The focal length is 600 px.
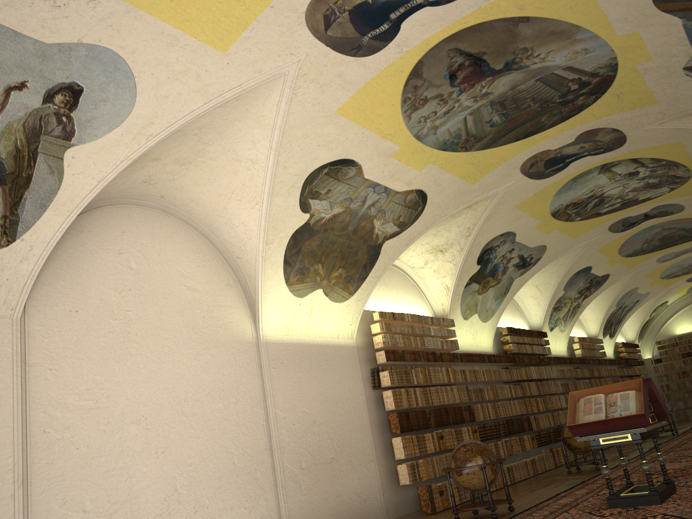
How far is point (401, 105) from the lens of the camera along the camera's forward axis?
1081 cm

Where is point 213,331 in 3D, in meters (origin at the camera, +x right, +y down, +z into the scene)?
(-2.50, 1.13, 11.27)

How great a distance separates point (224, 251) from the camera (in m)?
12.1

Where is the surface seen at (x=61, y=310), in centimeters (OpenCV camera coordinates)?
(-431, 59, 907)

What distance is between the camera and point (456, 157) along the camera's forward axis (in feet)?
42.9

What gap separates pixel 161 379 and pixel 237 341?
1.93 metres

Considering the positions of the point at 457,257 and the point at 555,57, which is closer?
the point at 555,57

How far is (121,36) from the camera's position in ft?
24.7

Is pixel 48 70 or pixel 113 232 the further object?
pixel 113 232

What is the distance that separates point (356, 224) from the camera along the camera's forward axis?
13.2 m

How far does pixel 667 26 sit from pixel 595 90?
2.36 meters

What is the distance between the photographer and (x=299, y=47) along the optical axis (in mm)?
8788

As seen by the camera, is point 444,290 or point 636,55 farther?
point 444,290

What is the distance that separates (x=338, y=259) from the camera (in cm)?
1346

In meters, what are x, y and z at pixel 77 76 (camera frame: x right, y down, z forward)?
(-3.43, -2.50, 7.66)

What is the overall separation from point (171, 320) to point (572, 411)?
282 inches

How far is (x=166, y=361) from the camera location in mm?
10251

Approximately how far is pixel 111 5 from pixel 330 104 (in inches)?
154

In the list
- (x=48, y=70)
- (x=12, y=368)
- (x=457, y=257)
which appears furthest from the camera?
(x=457, y=257)

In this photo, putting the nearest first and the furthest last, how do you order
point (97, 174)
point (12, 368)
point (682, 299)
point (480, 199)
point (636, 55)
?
point (12, 368) < point (97, 174) < point (636, 55) < point (480, 199) < point (682, 299)

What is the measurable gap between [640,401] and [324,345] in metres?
6.55

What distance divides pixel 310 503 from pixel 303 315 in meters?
3.84

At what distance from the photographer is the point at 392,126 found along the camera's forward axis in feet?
37.0
